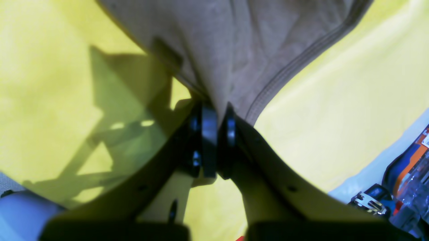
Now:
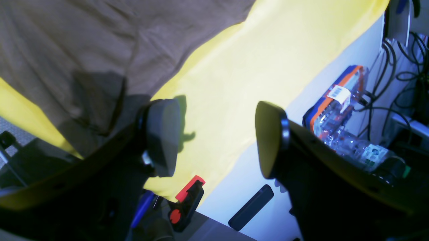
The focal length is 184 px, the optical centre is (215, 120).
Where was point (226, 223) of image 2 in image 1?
out of view
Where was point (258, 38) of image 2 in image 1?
[374, 67]
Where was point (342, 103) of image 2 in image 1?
out of view
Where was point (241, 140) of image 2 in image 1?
hidden
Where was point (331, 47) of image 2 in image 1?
out of view
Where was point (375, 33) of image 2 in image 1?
out of view
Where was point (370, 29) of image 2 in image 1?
out of view
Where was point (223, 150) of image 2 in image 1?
hidden
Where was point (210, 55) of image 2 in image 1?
[305, 89]
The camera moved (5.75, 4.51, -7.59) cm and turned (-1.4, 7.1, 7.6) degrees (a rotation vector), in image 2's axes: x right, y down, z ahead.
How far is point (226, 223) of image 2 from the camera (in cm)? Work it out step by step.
Same point in image 1: out of view, so can't triangulate
Depth ≈ 45.0 cm
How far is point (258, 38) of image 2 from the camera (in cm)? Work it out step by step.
Same point in image 1: (374, 67)
Lens distortion: small
Corrected for the turn = (374, 67) rotated by (1.4, -7.1, -7.6) degrees = (331, 49)
Shift in x = 331 - 258 = 73 px
Pixels from centre = 331 - 215 = 116 px
Depth = (focal length · move right - pixels from centre · move ahead) / shift = (184 · 5.75 - 116 · (-7.59)) / 73 = (1058 - (-880.44)) / 73 = 1938.44 / 73 = 26.6 cm
